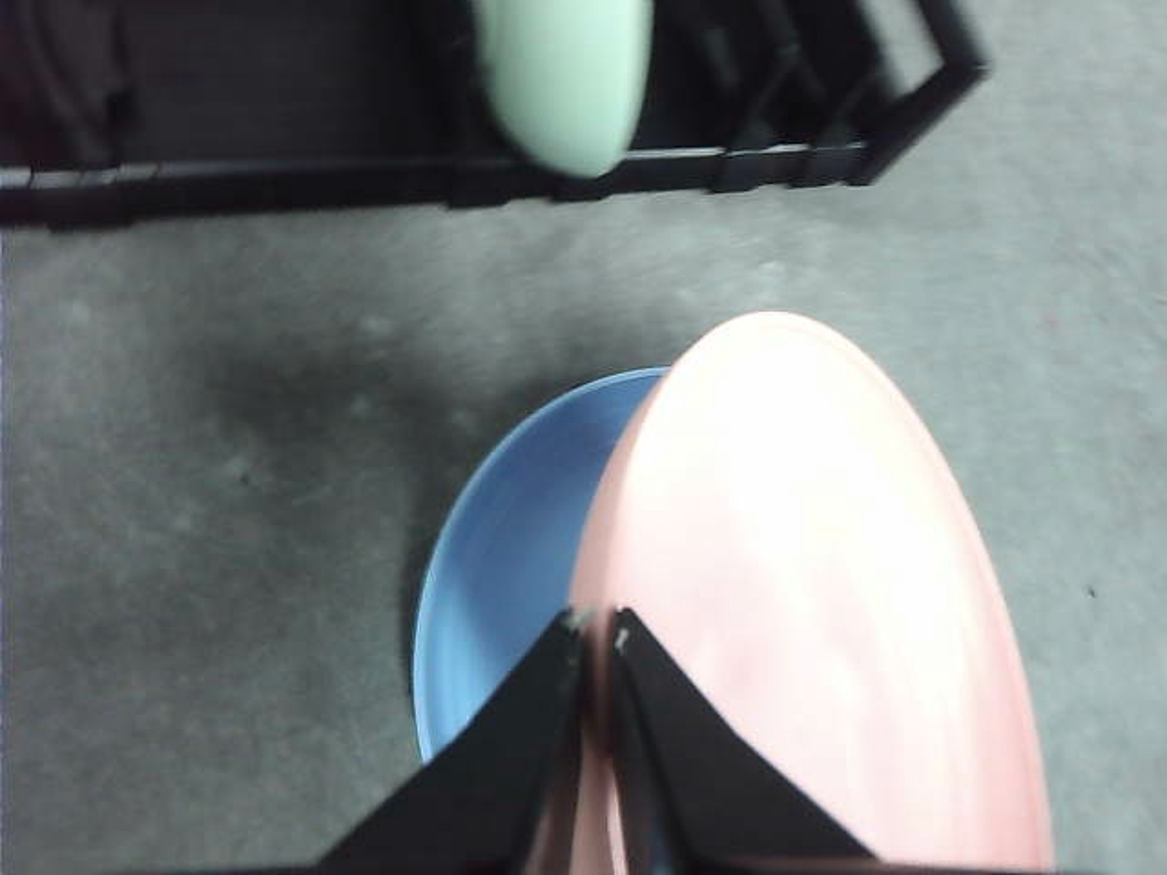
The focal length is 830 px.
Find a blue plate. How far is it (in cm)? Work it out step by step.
Position in the image: (502, 584)
Edges: (421, 759), (580, 386)
Size in the image = √((580 - 421)² + (759 - 386)²) = 405 px
Real size ≈ 12.2 cm
Depth = focal length · real size / size in the image = 830 · 12.2 / 405 = 25.0 cm
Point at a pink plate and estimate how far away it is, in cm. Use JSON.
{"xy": [803, 584], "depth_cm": 18.8}
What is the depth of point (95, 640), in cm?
23.1
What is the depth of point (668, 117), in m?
0.36
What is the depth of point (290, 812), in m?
0.23
